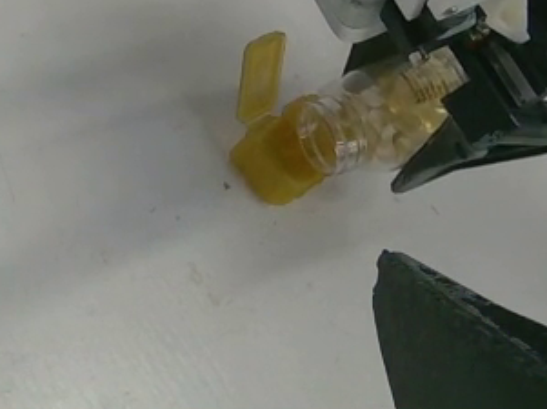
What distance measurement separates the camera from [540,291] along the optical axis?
1.472ft

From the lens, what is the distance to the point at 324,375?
0.325 meters

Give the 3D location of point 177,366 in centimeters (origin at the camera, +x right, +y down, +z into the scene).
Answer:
(-3.9, 6.4, 28.3)

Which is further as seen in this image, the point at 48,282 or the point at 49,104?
the point at 49,104

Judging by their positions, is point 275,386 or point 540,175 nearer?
point 275,386

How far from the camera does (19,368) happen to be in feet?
0.805

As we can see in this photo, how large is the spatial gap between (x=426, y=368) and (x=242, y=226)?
0.716 feet

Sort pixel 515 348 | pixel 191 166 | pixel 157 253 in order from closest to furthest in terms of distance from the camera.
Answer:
pixel 515 348, pixel 157 253, pixel 191 166

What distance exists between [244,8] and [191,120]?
0.331 ft

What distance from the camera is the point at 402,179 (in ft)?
1.117

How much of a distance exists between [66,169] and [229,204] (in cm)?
8.2

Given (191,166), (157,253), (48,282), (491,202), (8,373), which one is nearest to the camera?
(8,373)

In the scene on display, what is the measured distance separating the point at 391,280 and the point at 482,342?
0.132 feet

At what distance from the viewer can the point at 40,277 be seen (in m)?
0.266

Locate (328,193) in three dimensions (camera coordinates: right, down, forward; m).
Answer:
(0.027, -0.006, 0.382)

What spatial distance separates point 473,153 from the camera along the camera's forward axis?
275mm

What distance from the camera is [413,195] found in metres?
0.421

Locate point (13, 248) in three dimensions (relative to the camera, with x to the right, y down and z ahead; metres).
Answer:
(-0.100, 0.017, 0.265)

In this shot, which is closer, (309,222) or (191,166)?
(191,166)

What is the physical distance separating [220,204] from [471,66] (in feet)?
0.447

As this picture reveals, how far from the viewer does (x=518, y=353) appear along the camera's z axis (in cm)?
9.6

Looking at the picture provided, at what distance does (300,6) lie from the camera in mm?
447

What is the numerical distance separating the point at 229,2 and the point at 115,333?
218 mm
